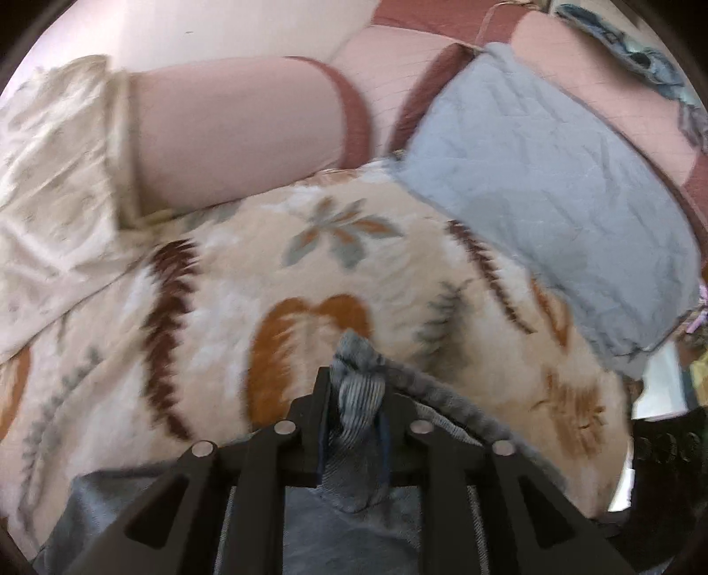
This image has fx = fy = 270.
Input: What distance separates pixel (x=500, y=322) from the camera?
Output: 29.0 cm
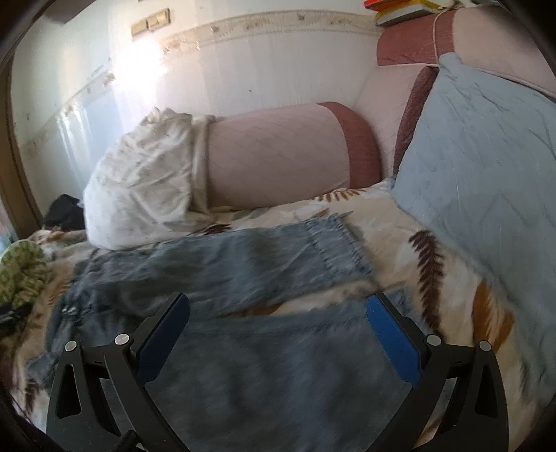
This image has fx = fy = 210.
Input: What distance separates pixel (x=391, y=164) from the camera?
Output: 48.4 cm
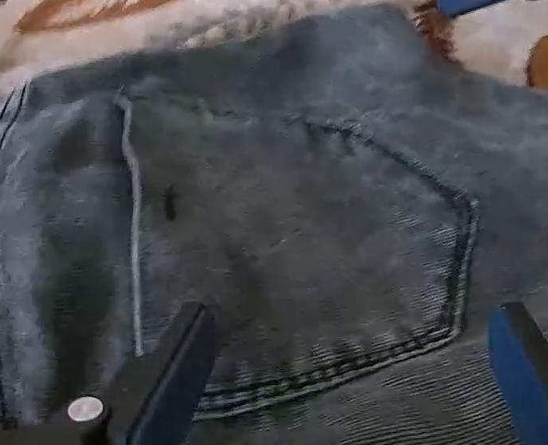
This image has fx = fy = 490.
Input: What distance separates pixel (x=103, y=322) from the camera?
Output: 12.1 cm
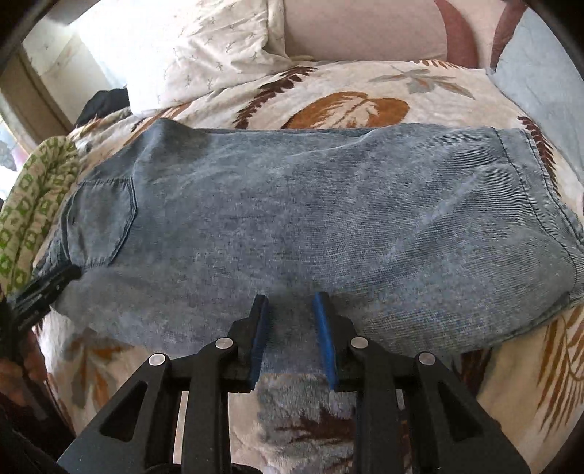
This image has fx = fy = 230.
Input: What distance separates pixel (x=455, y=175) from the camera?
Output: 11.7 cm
